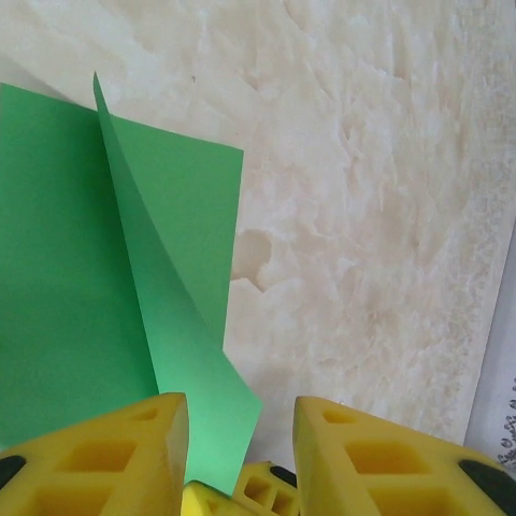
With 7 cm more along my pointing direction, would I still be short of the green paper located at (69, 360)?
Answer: no
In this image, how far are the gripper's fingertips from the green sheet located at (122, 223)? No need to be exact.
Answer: 0.08 m
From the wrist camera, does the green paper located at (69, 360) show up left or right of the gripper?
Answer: left
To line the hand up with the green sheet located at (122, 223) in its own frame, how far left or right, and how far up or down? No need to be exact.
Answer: 0.04 m to the left, 0.02 m up
